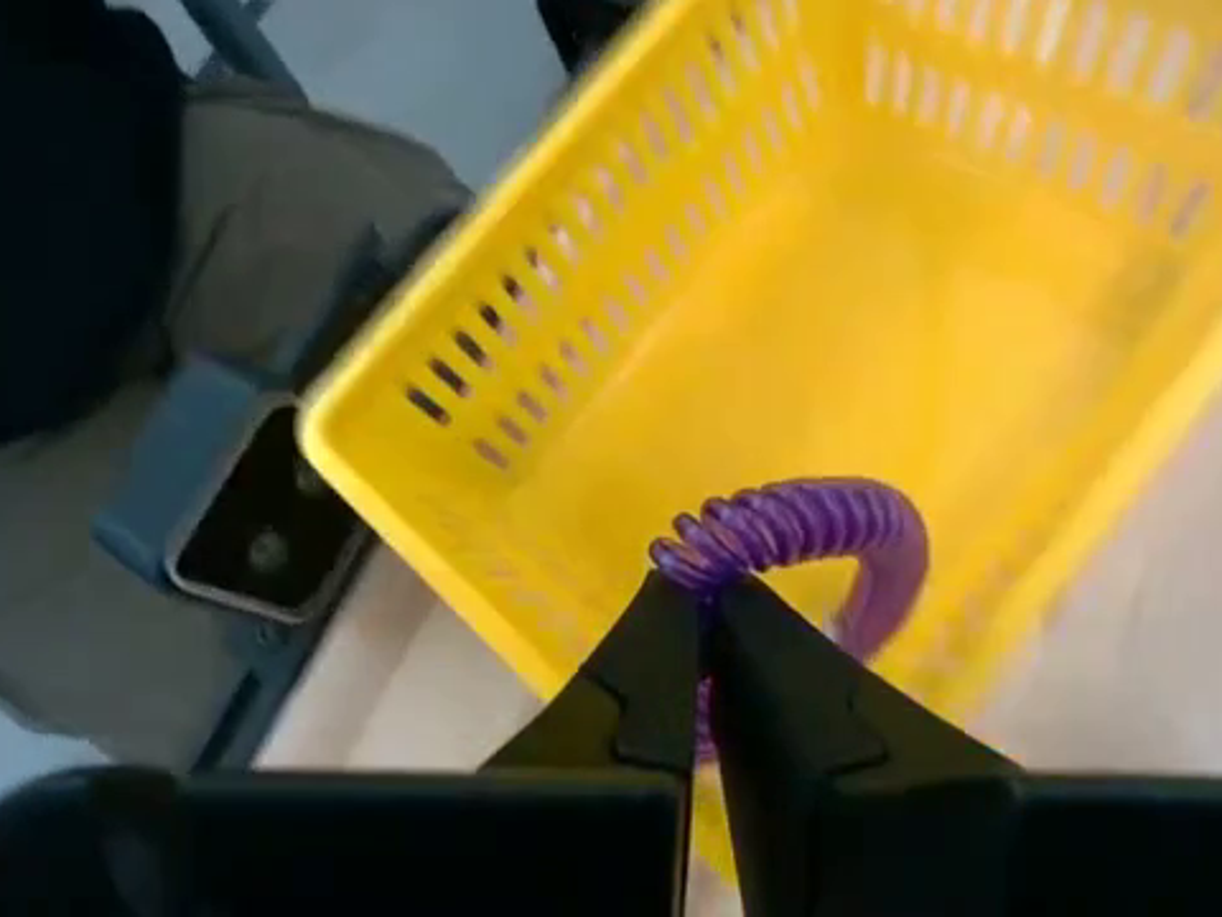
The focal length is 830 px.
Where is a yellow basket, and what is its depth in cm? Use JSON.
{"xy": [899, 243], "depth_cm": 18.7}
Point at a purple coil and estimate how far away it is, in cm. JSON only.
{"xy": [785, 523], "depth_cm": 10.8}
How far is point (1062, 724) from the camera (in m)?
0.147
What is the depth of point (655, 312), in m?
0.195
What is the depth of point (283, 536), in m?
0.172
